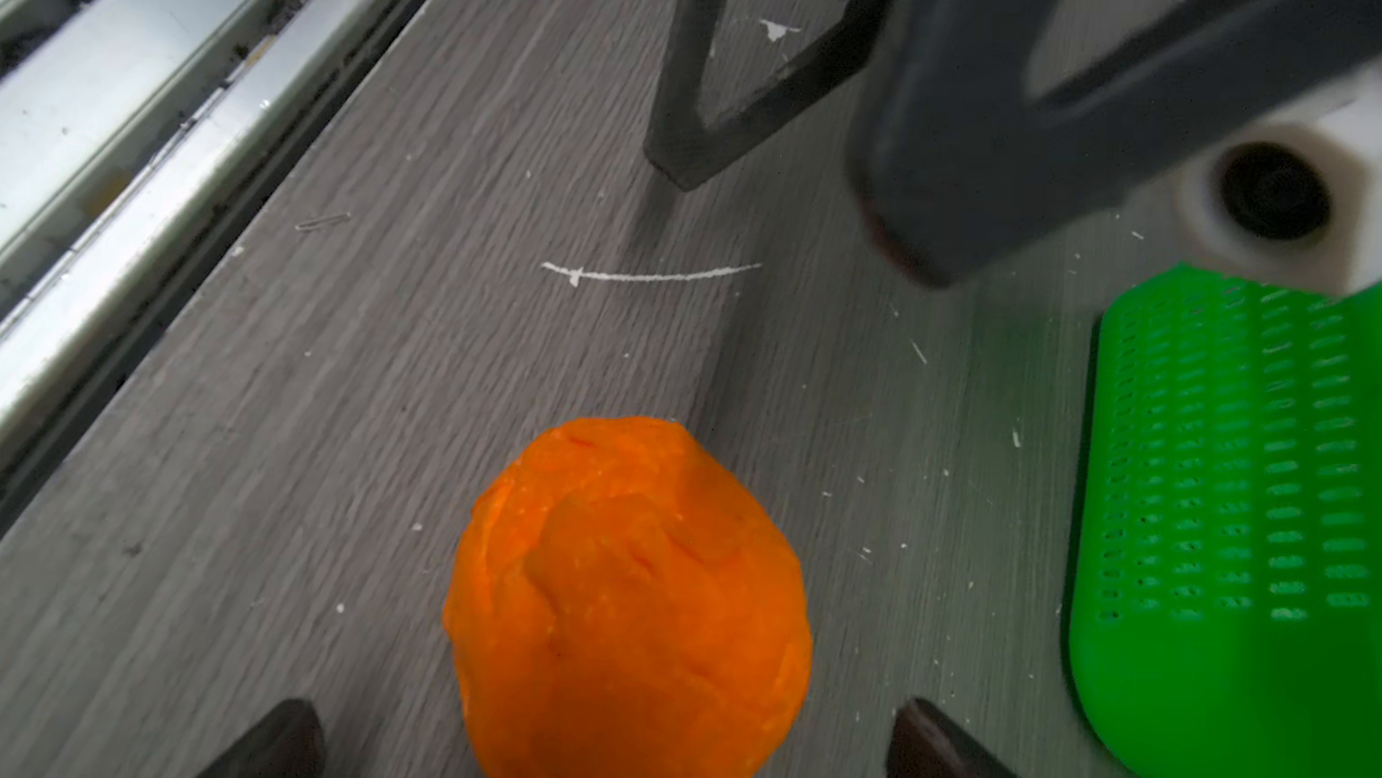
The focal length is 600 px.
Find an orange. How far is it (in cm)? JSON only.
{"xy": [625, 611], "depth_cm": 9.0}
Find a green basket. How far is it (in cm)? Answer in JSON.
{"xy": [1289, 589], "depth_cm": 16.6}
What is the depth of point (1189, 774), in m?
0.19
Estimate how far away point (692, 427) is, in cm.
17.8
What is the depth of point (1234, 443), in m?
0.20
